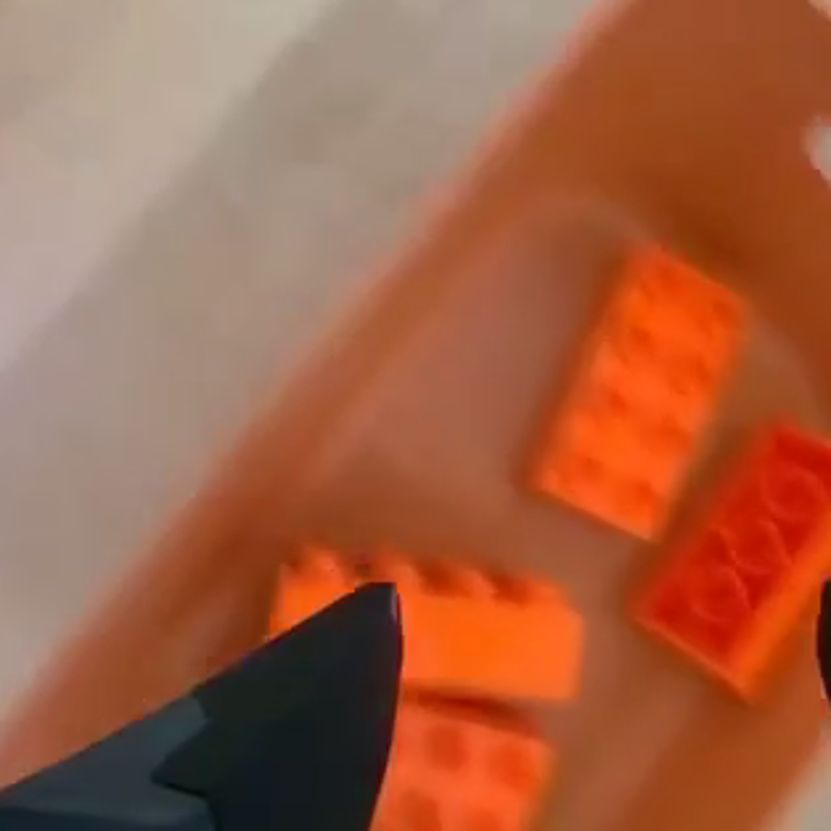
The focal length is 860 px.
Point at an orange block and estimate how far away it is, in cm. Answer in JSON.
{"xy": [633, 419], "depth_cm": 19.1}
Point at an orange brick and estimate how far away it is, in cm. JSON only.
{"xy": [467, 763], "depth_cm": 18.4}
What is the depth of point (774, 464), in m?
0.217
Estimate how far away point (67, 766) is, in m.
0.065
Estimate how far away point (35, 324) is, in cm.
17.8
